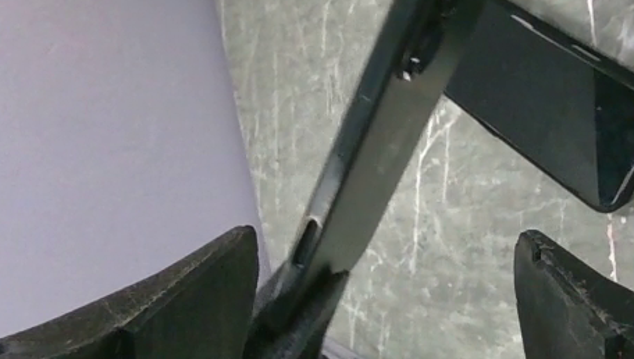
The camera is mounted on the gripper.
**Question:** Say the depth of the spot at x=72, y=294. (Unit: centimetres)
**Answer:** I'd say 72.6cm.

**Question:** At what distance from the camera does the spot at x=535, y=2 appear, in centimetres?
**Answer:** The spot at x=535, y=2 sits about 31.9cm away.

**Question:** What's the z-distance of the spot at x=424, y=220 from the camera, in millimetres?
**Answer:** Roughly 467mm from the viewpoint.

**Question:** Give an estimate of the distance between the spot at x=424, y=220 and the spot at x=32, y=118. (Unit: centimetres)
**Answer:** It's about 42.8cm.

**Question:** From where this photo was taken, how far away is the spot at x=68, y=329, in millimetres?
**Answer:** Roughly 90mm from the viewpoint.

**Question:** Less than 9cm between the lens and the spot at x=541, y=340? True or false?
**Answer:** false

